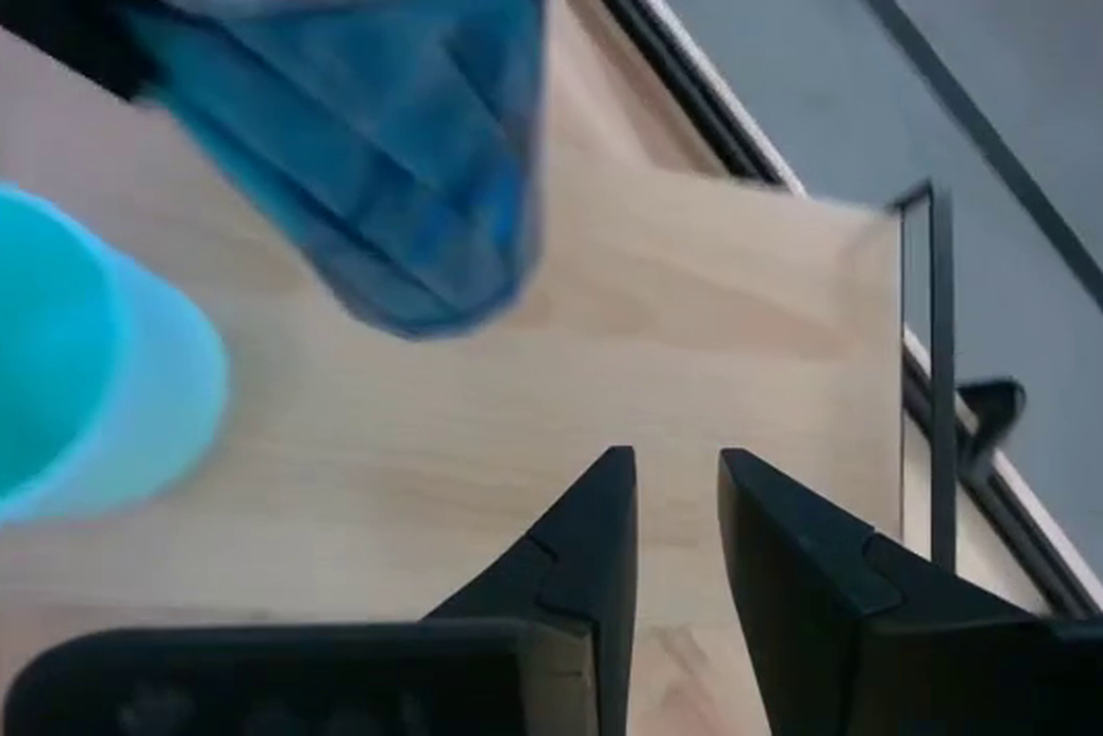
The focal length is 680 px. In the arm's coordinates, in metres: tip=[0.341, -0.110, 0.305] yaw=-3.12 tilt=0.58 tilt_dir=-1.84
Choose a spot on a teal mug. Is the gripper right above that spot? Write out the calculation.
Teal mug: pixel (96, 345)
Going straight down, the gripper lands at: (577, 489)
Gap right in the picture ≈ -0.171 m
Gap up in the picture ≈ 0.048 m
Picture right, in the arm's axes = (cos(yaw), sin(yaw)) = (cos(-3.12), sin(-3.12)) = (-1.000, -0.022)
Picture up, in the arm's axes = (-sin(yaw), cos(yaw)) = (0.022, -1.000)
Move = gap right * picture right + gap up * picture up = -0.171 * (-1.000, -0.022) + 0.048 * (0.022, -1.000) = (0.172, -0.044) m
New position = tip + move = (0.341, -0.110) + (0.172, -0.044) = (0.513, -0.154) m
Distance to move = sqrt(0.172^2 + (-0.044)^2) = 0.178 m
Lined up (within 0.02 m)? 0.178 >= 0.02, so no
